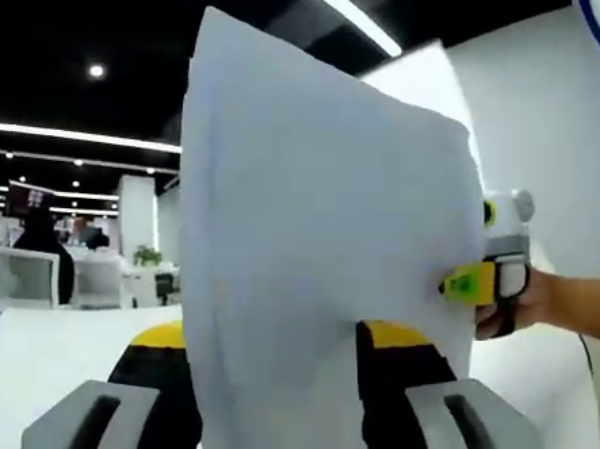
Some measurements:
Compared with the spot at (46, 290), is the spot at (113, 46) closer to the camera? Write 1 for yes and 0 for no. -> 0
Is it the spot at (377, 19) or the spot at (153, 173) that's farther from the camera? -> the spot at (153, 173)
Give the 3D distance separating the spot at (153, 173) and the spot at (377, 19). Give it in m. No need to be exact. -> 5.5 m
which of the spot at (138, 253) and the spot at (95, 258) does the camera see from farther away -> the spot at (138, 253)
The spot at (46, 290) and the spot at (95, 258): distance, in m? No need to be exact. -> 0.8 m
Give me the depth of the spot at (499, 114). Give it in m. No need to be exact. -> 1.9 m
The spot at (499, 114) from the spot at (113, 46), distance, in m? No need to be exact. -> 3.8 m
